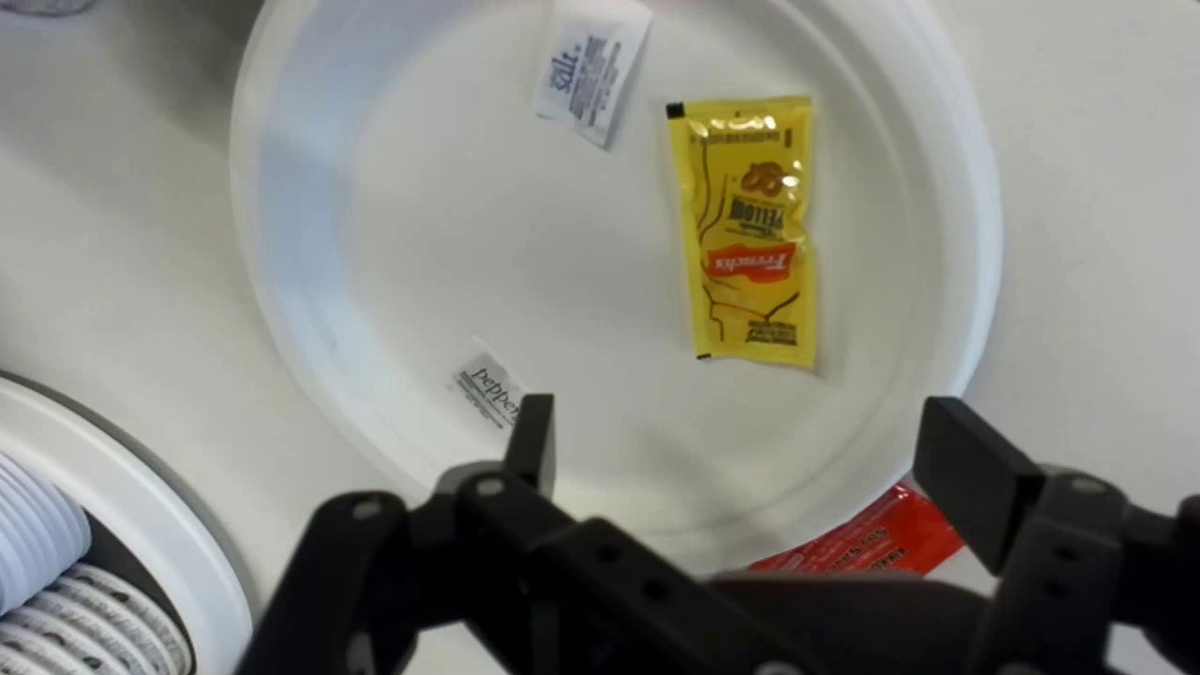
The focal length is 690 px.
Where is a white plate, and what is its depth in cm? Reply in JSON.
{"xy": [443, 223], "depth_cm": 22.2}
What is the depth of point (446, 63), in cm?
19.6
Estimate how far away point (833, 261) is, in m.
0.19
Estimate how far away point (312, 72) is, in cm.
19.3
